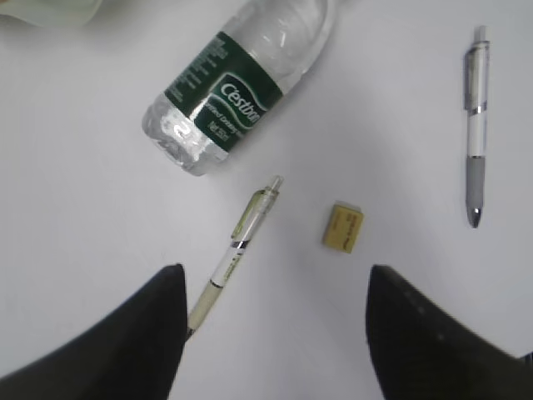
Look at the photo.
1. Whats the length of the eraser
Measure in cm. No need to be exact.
3 cm
